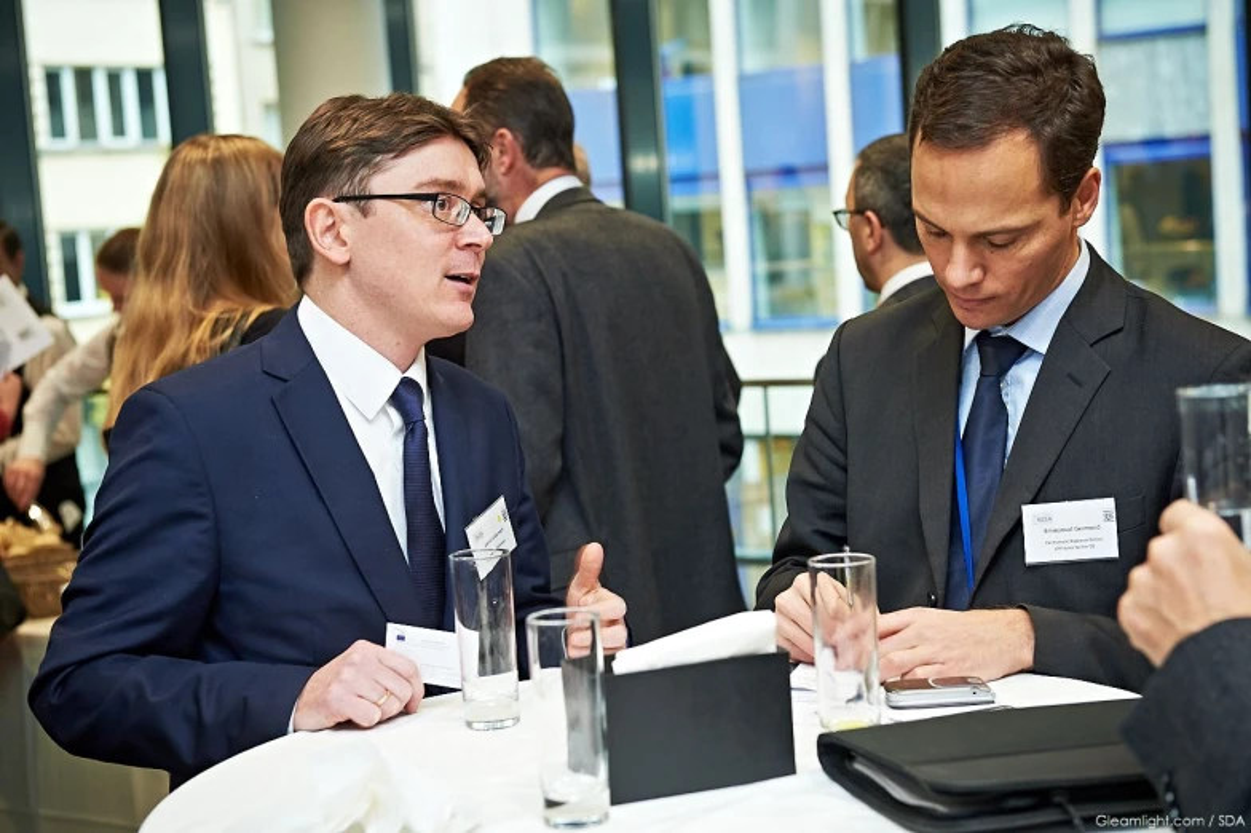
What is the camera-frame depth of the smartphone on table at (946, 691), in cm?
190.6
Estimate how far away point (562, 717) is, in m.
1.575
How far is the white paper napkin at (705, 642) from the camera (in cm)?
177.4
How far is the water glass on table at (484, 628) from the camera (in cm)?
197.2
